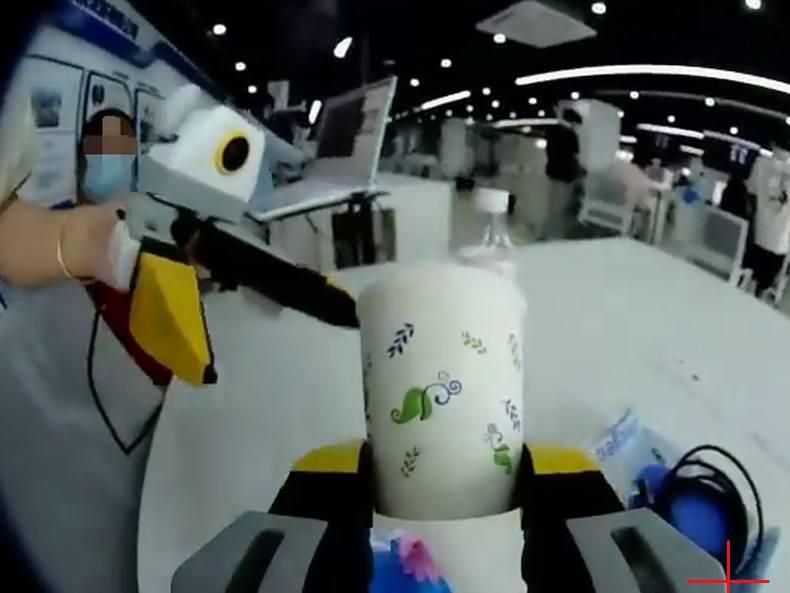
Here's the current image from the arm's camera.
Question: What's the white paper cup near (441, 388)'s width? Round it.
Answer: In reality, the white paper cup near (441, 388) is 0.05 m wide.

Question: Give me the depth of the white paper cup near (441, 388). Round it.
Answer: From the viewpoint of this photo, the white paper cup near (441, 388) is 0.09 m away.

